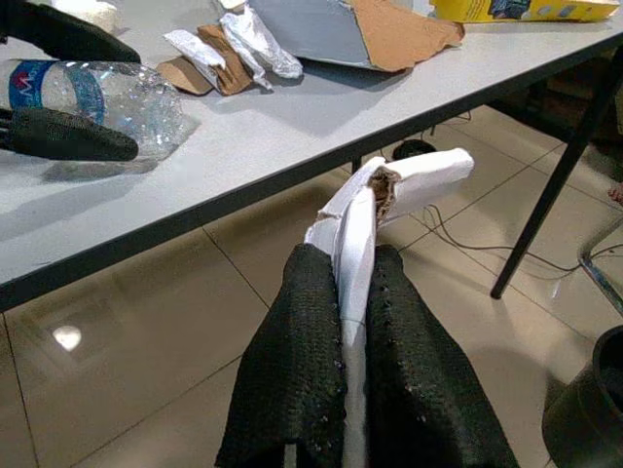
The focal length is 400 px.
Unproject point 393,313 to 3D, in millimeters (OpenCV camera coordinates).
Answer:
(13, 13, 65)

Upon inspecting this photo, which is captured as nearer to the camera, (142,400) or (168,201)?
(168,201)

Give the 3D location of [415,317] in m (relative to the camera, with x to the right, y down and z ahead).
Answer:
(0.017, 0.014, 0.066)

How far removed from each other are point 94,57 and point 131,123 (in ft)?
0.170

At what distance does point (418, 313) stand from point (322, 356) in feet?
0.063

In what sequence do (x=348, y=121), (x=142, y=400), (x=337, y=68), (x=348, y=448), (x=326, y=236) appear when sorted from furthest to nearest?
(x=142, y=400) > (x=337, y=68) > (x=348, y=121) > (x=326, y=236) > (x=348, y=448)

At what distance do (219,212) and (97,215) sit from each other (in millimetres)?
63

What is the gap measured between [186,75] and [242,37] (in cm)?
6.1

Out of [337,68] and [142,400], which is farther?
[142,400]

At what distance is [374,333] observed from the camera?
6.5 centimetres

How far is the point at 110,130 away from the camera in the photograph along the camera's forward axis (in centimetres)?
20.7

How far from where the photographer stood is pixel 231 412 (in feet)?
0.189

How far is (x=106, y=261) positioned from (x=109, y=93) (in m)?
0.091

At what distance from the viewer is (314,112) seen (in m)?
0.285

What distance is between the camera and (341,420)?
0.182 ft

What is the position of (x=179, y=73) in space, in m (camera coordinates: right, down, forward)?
(-0.103, -0.123, 0.310)

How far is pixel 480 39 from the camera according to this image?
0.380 metres

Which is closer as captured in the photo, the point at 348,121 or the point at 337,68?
the point at 348,121

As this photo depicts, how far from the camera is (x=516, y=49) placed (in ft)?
1.192

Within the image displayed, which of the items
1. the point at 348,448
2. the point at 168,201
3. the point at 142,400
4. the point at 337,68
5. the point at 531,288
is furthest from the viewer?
the point at 531,288

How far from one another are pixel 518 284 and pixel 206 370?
2.609 feet

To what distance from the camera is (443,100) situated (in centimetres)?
29.6

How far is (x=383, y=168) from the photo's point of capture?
7.8 centimetres
